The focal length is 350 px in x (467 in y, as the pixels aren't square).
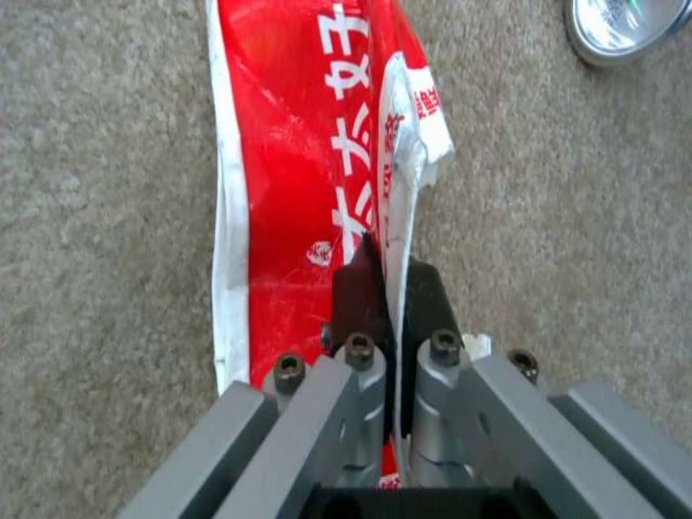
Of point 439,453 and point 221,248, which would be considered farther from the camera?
point 221,248

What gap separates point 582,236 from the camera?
18.2cm

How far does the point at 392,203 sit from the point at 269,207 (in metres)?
0.047

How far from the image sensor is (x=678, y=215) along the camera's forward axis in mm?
204

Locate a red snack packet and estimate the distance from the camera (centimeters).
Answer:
(303,145), 13.3 centimeters

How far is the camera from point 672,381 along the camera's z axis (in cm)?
19.7

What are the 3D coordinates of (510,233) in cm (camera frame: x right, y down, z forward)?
(8.0, -1.1, 16.9)

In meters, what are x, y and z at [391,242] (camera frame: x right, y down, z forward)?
(0.014, -0.004, 0.106)

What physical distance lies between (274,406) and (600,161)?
0.655 ft

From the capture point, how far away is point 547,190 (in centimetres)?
17.7

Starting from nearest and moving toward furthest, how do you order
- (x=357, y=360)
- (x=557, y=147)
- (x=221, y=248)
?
(x=357, y=360), (x=221, y=248), (x=557, y=147)

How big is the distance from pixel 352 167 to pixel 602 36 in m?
0.159

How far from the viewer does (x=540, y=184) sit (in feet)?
0.576

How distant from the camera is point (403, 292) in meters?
0.101

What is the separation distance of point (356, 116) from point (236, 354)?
0.081 meters

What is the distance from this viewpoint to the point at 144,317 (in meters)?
0.121

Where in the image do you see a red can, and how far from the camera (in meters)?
[619,24], 0.187 meters

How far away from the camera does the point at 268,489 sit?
56mm

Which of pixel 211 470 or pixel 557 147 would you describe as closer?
pixel 211 470
